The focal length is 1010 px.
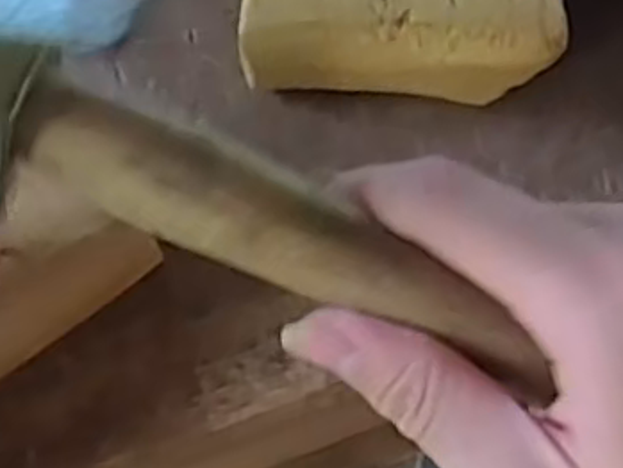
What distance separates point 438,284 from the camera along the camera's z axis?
21.2 centimetres

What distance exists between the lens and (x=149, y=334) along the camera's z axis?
311 mm

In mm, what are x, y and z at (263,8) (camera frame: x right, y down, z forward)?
(-15, -70, 309)

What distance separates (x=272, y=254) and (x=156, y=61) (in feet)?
0.53

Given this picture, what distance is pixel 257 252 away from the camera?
0.690 feet

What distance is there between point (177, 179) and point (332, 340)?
0.05m

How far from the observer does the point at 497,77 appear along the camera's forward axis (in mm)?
311

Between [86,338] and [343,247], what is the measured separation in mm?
130

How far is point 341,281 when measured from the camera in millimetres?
213

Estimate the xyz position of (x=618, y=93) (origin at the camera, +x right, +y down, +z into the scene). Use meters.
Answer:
(0.105, -0.048, 0.338)

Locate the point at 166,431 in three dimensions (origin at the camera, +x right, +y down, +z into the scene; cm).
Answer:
(-4.3, 5.8, 30.5)

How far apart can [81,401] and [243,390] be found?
48 millimetres

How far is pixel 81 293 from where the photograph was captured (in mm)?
301

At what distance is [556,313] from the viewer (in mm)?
188

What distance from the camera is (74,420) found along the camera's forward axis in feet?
1.00

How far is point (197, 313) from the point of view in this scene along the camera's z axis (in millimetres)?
311
